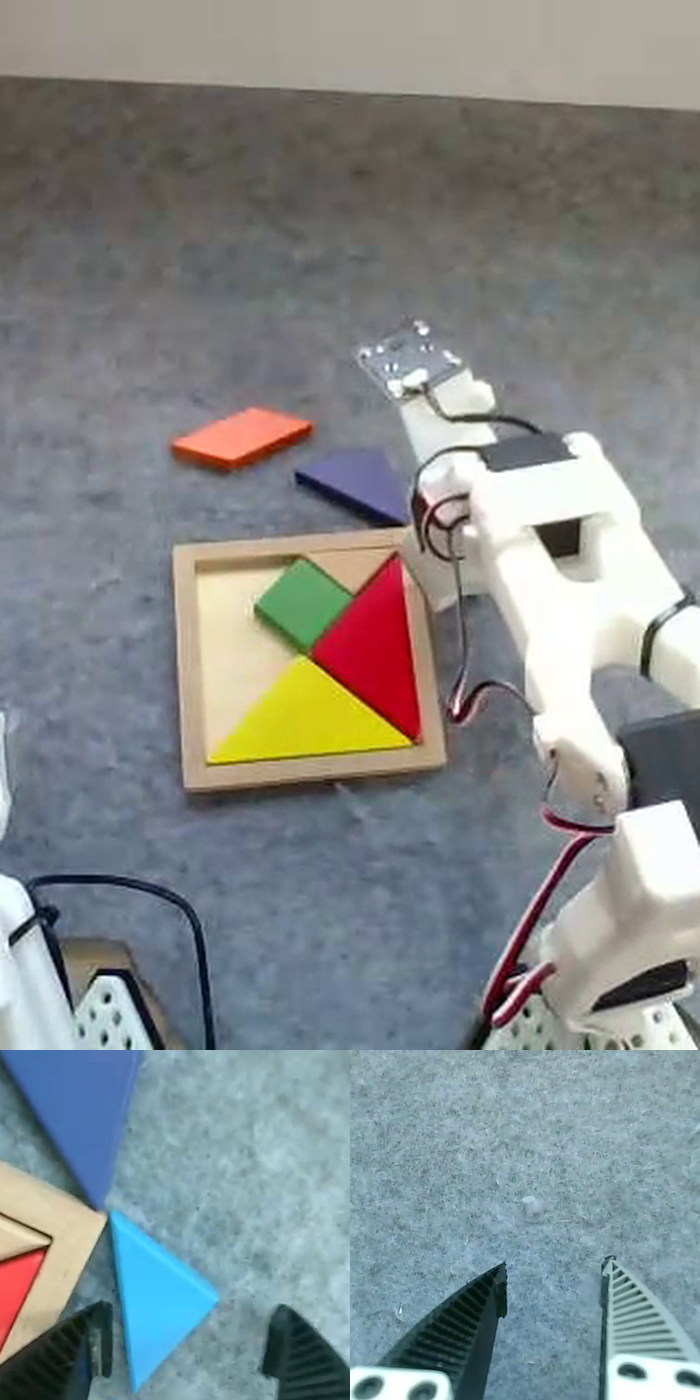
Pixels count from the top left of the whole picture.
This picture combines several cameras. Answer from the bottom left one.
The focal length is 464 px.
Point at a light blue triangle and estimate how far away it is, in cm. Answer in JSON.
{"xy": [155, 1291], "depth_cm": 11.4}
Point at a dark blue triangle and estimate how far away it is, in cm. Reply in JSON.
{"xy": [62, 1063], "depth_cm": 10.0}
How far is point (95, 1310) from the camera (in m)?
0.117
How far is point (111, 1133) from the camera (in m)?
0.104
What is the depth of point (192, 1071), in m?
0.111
